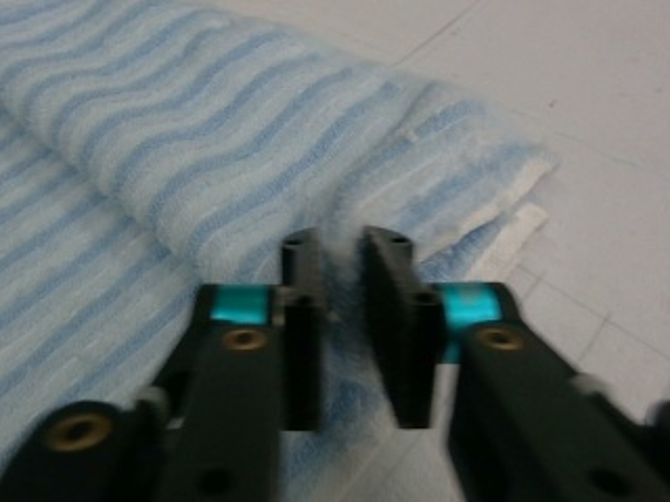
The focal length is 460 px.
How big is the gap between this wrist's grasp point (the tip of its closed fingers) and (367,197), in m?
0.024

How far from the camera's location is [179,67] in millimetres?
173

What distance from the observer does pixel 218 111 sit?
163mm

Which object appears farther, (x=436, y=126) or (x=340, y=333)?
(x=436, y=126)

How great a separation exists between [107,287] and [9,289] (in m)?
0.033

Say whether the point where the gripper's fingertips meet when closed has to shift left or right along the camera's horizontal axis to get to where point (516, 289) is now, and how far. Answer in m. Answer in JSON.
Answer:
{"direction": "right", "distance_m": 0.050}

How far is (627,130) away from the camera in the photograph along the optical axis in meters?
0.172

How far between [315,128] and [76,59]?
0.351 ft

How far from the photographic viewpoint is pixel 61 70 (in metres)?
0.172

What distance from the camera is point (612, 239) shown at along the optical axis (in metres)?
0.147

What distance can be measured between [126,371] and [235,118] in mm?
94

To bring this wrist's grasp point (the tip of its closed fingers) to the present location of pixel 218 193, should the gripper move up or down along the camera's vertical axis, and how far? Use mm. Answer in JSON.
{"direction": "up", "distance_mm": 24}

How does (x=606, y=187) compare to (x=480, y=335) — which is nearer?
(x=480, y=335)

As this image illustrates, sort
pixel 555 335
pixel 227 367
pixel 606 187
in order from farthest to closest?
pixel 606 187 > pixel 555 335 > pixel 227 367

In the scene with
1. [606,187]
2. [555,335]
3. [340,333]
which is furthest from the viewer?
[606,187]

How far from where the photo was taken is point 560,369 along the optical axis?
64 mm

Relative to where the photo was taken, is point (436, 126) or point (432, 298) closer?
point (432, 298)

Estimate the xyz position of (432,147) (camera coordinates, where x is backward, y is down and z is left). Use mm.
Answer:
(-130, -29, -27)

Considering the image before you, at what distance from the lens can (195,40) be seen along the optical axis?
0.179 m

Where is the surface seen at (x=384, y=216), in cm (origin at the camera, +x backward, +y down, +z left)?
(-11.7, -0.9, -1.2)

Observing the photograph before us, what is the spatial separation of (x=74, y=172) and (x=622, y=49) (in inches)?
8.83

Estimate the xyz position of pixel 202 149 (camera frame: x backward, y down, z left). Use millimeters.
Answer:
(-151, -34, 45)

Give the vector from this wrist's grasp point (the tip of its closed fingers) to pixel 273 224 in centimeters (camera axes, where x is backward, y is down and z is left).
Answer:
(-1.5, -1.4, 1.6)

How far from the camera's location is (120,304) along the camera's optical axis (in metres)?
0.133

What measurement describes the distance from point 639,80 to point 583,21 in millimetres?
41

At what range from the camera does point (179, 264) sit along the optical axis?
13.3cm

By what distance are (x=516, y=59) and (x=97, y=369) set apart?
19.4 cm
